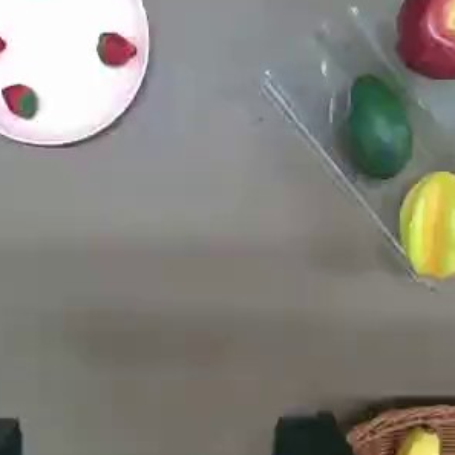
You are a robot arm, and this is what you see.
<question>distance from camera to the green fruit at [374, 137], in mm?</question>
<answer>536</answer>
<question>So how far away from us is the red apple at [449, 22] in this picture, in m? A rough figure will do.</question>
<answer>0.45</answer>
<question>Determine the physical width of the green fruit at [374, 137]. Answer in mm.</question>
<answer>60</answer>
